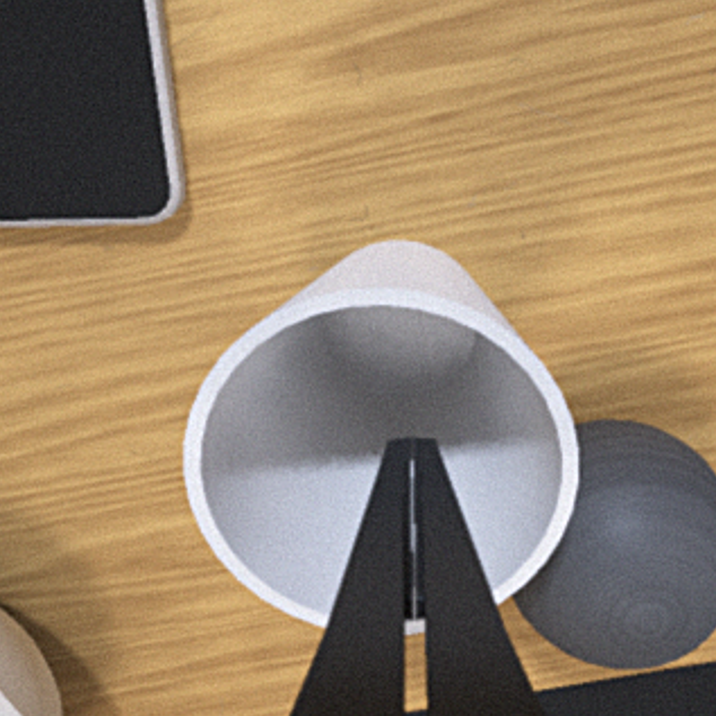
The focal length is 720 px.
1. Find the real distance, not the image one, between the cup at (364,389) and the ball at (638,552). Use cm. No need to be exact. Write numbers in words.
nine centimetres
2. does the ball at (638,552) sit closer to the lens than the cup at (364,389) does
yes
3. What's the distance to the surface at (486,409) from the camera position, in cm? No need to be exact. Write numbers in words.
nineteen centimetres
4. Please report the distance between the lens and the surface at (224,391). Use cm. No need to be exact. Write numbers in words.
fourteen centimetres
